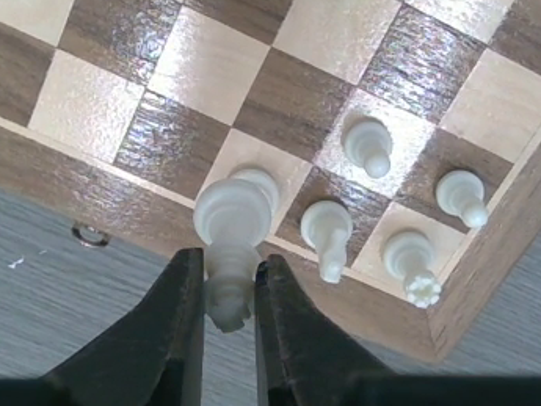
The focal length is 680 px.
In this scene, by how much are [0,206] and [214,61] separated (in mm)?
109

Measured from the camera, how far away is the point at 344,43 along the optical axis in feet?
0.699

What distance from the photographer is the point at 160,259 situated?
272mm

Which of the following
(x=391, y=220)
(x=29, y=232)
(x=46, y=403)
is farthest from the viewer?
(x=29, y=232)

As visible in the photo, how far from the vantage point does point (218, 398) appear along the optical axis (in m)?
0.301

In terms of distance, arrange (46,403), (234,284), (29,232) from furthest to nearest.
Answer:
(29,232), (234,284), (46,403)

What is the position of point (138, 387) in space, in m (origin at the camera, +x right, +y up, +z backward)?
(-0.015, -0.020, -0.074)

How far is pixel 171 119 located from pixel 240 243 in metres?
0.084

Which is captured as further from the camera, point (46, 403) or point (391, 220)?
point (391, 220)

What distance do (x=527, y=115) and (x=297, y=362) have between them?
16.9cm

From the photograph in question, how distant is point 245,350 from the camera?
0.291 metres

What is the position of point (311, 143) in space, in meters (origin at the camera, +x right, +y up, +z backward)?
(0.013, 0.020, -0.227)

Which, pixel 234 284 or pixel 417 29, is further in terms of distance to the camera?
pixel 417 29

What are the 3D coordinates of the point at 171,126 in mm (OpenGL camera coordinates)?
(-33, 25, -223)

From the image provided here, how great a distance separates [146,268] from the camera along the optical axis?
0.273m

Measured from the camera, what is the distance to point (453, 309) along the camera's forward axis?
10.07 inches

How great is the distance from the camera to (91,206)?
0.234 metres

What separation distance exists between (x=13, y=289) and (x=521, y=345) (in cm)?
21.5

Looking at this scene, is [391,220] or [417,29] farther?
[391,220]

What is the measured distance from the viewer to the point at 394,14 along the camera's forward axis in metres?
0.210

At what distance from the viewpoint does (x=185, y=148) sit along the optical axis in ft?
0.742

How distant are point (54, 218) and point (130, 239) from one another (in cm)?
4.2

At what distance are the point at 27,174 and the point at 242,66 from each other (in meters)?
0.083
